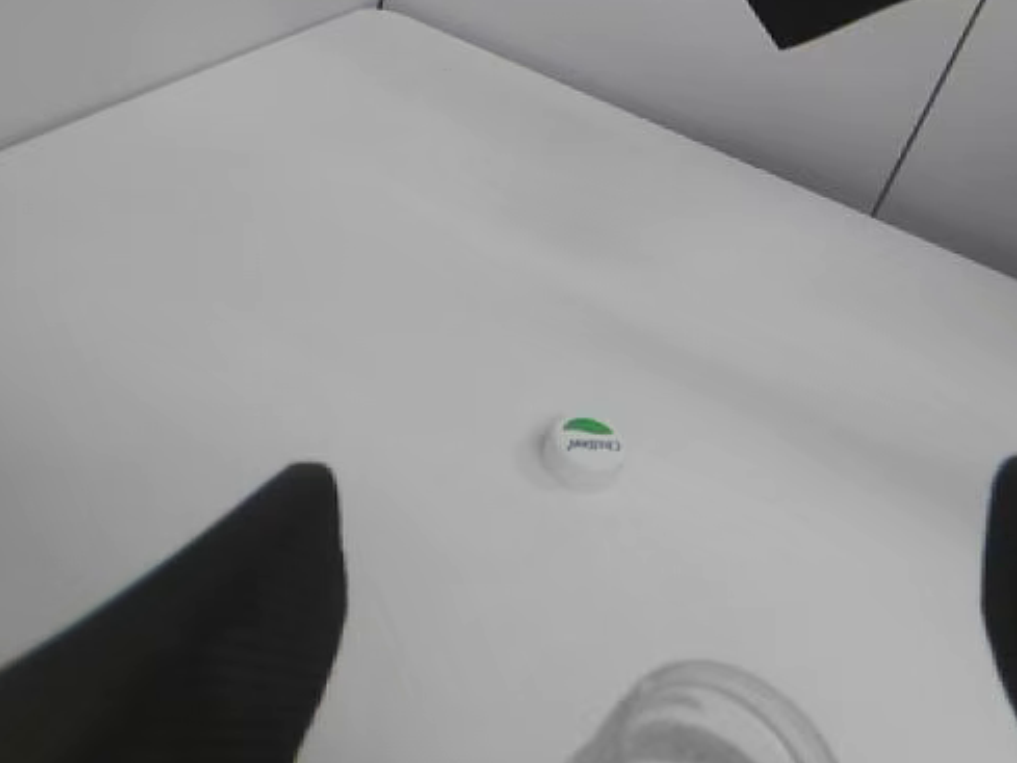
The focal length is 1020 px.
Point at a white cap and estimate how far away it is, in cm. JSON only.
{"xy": [585, 450], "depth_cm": 39.6}
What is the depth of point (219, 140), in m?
0.507
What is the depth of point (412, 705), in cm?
29.3
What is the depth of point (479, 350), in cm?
43.8
